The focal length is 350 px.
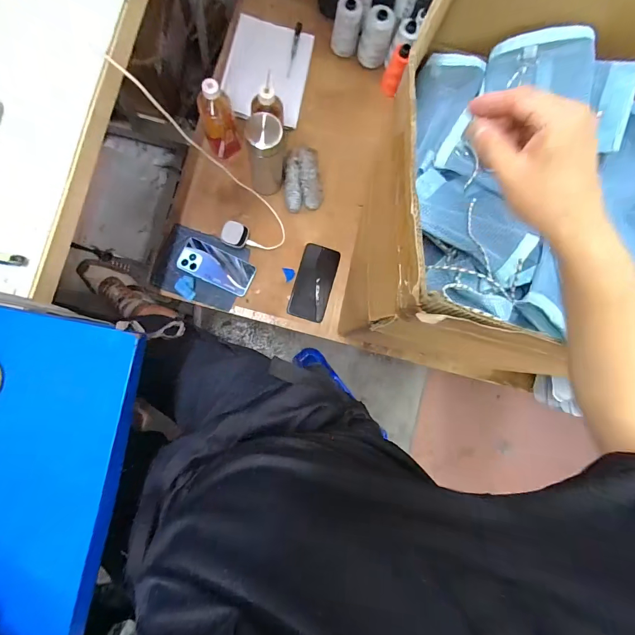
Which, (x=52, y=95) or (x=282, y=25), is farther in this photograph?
(x=282, y=25)

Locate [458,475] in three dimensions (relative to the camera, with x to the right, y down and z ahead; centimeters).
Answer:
(45.9, 51.5, 114.8)

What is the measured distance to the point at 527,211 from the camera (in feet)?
0.94

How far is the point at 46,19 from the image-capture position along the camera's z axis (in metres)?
0.47

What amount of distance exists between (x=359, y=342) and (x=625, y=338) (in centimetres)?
57.7

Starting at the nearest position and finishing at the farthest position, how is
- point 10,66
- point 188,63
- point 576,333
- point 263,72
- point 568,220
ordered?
point 568,220
point 576,333
point 10,66
point 263,72
point 188,63

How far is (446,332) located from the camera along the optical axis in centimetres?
75.4

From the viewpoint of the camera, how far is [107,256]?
105.1 centimetres

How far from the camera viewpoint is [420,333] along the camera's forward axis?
786 millimetres

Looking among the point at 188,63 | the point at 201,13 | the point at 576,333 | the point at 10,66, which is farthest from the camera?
the point at 188,63

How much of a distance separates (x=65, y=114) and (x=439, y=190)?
594mm

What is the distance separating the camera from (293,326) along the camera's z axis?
33.07 inches

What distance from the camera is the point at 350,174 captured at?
2.704 ft

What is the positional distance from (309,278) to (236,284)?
0.17 m

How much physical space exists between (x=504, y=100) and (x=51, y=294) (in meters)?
0.50

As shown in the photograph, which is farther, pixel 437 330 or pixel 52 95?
pixel 437 330

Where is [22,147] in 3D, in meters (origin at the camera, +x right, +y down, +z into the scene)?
(-0.402, -0.232, 0.479)

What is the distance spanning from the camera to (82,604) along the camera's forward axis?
360mm

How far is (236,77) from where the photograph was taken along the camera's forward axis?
85.2cm

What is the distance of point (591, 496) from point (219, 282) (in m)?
0.72

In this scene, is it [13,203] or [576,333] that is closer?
[576,333]

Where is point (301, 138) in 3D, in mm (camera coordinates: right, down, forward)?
(-38, -429, 845)

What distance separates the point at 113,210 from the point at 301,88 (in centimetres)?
76.5
